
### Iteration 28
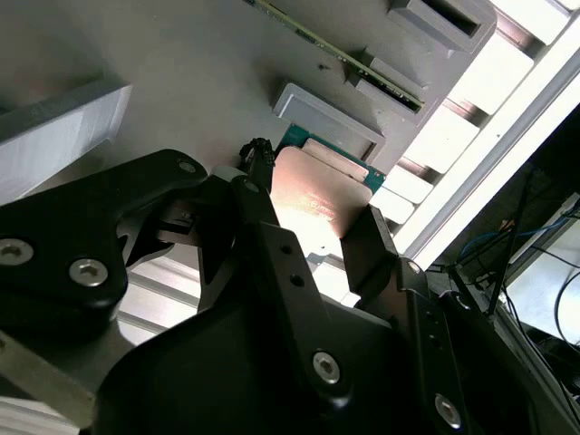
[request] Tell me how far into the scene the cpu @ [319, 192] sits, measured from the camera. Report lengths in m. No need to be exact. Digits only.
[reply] 0.15

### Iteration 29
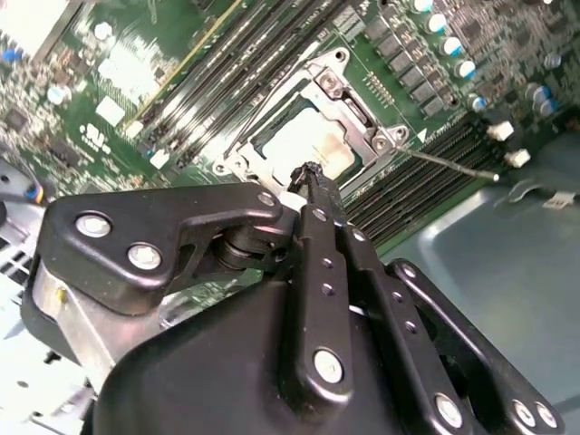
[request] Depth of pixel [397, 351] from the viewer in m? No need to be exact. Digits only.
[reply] 0.08
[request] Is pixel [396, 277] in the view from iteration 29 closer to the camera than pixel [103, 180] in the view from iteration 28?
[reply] No.
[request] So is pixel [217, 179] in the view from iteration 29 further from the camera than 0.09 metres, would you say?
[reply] Yes.

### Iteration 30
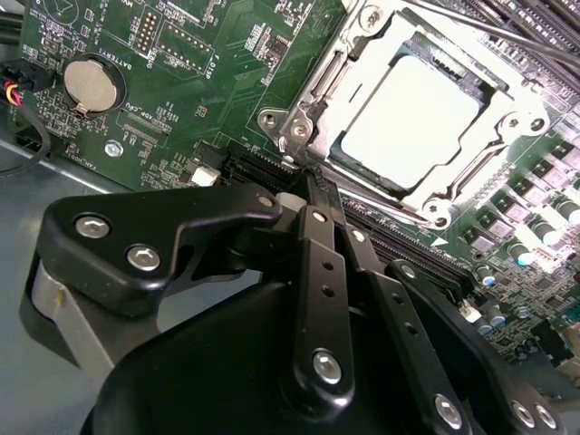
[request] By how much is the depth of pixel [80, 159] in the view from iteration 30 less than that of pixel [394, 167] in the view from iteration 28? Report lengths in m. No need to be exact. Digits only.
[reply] 0.05
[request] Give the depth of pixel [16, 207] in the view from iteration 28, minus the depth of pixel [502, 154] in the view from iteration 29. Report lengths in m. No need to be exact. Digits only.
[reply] -0.13
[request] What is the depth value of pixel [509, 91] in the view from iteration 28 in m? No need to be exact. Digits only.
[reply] 0.19
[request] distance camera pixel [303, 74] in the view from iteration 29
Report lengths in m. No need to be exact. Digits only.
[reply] 0.20
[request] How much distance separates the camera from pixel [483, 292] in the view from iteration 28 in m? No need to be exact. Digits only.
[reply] 1.23
